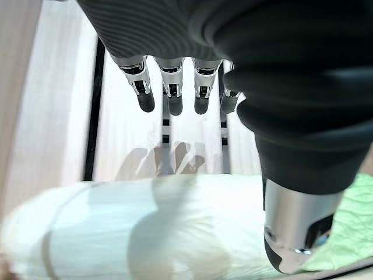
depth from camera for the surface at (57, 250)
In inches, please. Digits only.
5.0
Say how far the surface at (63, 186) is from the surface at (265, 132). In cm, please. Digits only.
20.0
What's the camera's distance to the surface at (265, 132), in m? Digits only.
0.065
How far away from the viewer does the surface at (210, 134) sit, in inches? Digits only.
10.2
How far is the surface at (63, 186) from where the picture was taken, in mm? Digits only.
185
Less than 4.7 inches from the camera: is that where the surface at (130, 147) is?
No
